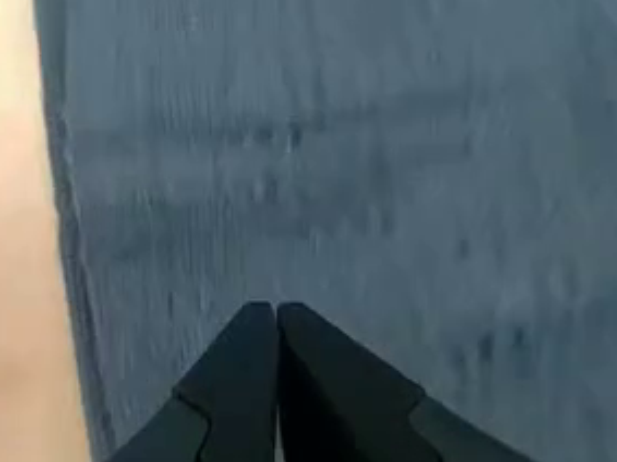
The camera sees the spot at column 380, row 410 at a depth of 2.8 inches.
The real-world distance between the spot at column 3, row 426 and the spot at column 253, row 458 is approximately 3.6 inches.
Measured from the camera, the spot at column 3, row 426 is 5.2 inches away.
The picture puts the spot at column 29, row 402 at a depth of 5.2 inches.
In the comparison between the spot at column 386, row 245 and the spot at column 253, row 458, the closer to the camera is the spot at column 253, row 458.
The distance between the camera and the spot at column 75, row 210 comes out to 5.4 inches.
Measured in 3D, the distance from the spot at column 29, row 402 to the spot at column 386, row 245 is 3.0 inches.
